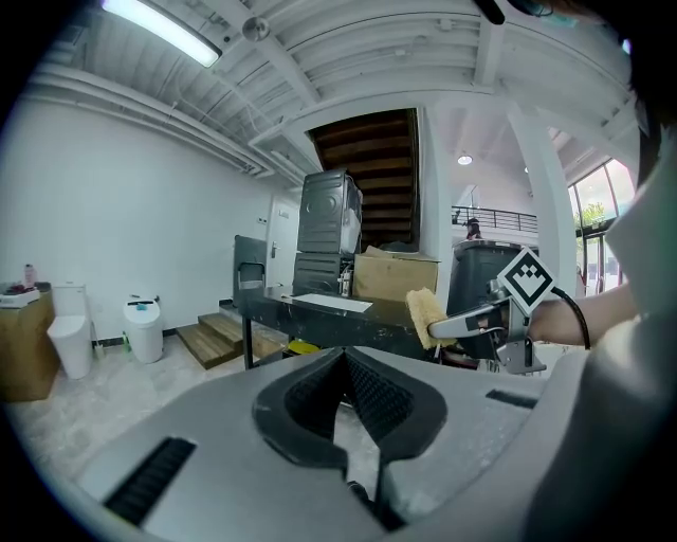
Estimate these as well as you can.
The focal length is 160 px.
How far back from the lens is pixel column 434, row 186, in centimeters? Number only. 119.5
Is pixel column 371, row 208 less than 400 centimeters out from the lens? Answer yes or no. yes
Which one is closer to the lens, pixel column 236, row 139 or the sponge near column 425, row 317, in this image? sponge near column 425, row 317
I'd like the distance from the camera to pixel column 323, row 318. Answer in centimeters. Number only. 61.8
